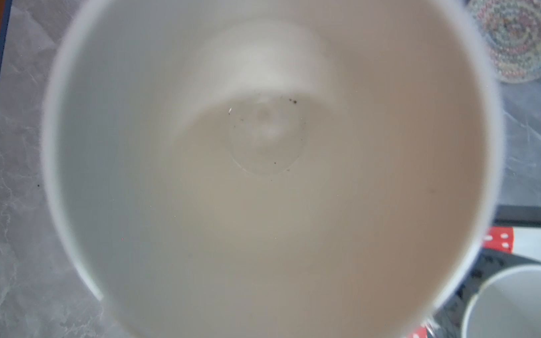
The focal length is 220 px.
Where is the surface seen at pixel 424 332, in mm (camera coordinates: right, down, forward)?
(150, 149, 232)

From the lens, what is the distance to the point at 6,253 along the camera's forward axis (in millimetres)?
270

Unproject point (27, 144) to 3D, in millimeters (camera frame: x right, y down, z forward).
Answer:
(-323, -31, 279)

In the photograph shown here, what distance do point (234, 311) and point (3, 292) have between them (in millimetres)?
395

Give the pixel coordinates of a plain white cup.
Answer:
[259, 172]

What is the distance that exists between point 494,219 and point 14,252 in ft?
1.827

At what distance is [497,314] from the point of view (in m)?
0.192

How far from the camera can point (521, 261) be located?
14.3 cm

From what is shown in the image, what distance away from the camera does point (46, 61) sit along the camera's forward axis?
0.287 m

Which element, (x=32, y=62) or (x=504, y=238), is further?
(x=32, y=62)

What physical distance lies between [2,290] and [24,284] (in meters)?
0.031

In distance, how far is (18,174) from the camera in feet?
0.908

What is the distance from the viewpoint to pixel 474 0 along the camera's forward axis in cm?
25.2

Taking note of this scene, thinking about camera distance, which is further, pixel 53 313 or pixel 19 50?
pixel 19 50

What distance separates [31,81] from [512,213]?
23.51 inches

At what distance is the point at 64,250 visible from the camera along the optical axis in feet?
0.873

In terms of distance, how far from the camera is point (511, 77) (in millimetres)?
247
